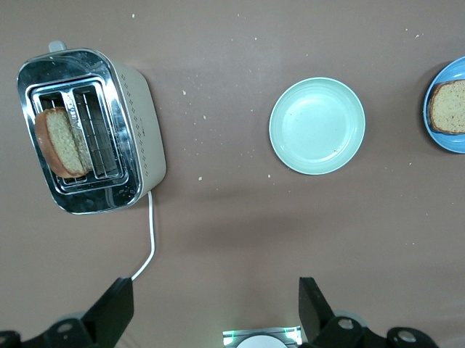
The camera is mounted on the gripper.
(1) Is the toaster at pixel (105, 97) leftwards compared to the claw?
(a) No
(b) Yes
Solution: b
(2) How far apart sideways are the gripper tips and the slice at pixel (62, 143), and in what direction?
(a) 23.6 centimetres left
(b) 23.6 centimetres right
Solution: a
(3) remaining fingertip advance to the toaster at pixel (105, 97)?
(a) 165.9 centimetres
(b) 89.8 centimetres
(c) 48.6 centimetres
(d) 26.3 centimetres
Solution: d
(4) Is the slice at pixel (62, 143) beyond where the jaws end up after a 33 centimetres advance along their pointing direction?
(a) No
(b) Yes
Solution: a
